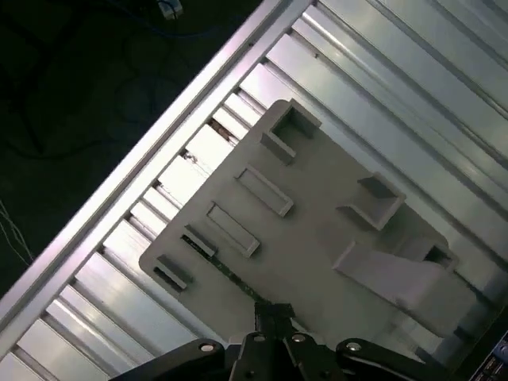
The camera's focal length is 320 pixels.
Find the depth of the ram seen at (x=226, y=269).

About 283 millimetres.

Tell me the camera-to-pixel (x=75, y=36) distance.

It's roughly 1125 millimetres from the lens.

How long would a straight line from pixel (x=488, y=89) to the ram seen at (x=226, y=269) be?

It comes to 313 millimetres.

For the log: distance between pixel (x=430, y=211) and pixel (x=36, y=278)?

Best guess: 380 millimetres.

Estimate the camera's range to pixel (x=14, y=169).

Close to 1112 millimetres.

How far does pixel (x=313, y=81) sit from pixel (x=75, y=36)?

Looks like 1172 millimetres.

